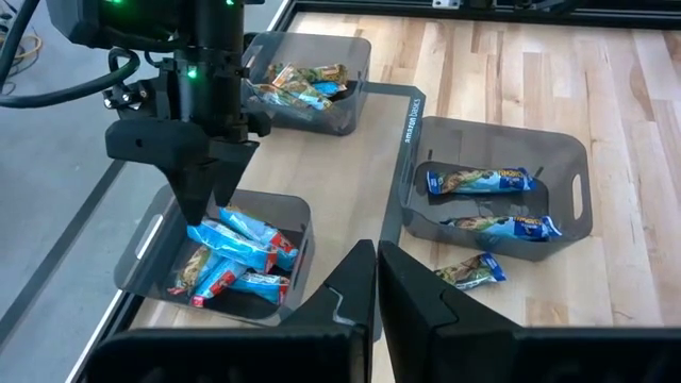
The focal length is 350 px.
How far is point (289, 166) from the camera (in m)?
0.513
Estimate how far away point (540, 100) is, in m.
0.530
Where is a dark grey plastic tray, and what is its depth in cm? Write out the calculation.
Position in the image: (458, 145)
Edges: (490, 250), (506, 127)
Apparent span = sqrt((506 - 490)^2 + (250 - 127)^2) = 124 px
Physical span: about 15.6 cm
Distance = focal length * physical span / apparent span = 350 * 15.6 / 124 = 44.0 cm
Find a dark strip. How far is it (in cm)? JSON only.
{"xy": [34, 286], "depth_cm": 136.9}
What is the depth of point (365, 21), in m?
0.679
